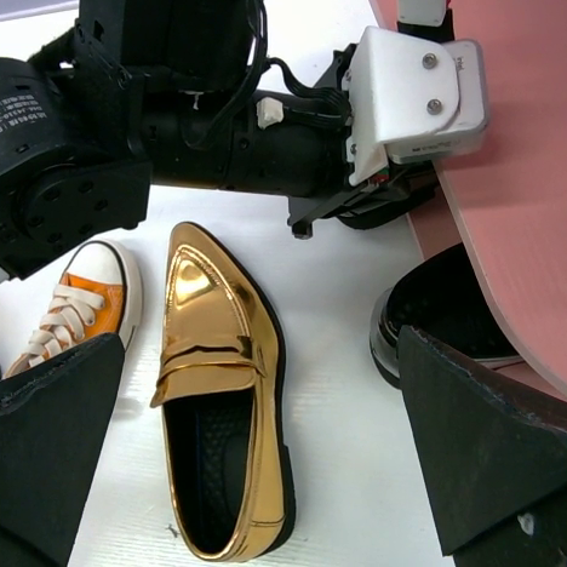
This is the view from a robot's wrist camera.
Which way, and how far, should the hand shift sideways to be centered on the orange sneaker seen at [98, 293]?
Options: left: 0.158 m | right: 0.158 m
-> left: 0.158 m
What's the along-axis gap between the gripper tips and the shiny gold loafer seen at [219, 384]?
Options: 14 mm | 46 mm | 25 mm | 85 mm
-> 85 mm
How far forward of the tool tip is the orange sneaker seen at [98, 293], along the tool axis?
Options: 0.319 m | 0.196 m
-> 0.196 m
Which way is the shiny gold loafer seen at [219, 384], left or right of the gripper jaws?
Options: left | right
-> left
